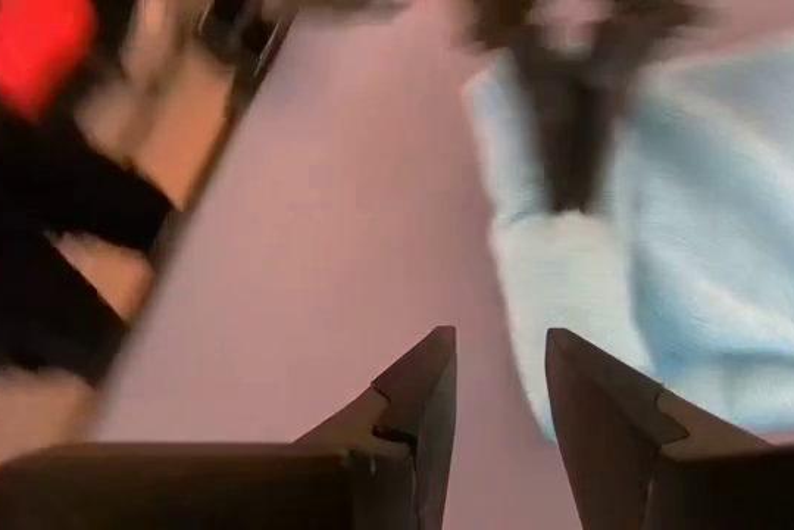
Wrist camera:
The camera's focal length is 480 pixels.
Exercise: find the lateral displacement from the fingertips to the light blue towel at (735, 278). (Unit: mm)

Best guess: 103 millimeters to the right.

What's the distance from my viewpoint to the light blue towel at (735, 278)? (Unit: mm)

190 millimeters, roughly.

